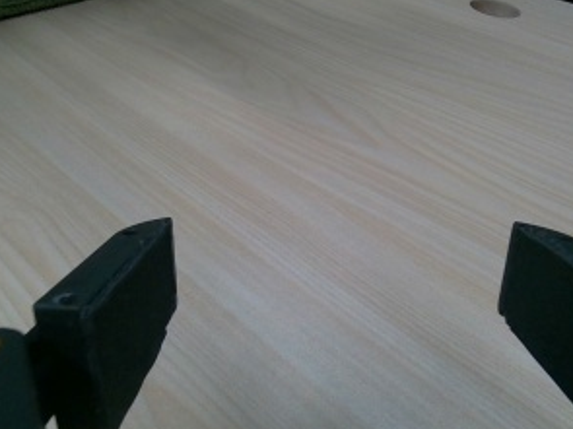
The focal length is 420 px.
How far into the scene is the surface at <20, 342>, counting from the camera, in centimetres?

6.4 centimetres

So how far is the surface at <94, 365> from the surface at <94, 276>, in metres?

0.015 metres

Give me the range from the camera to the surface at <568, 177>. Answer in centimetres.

23.4 centimetres

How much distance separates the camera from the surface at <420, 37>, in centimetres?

34.9 centimetres

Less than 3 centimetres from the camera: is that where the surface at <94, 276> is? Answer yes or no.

no

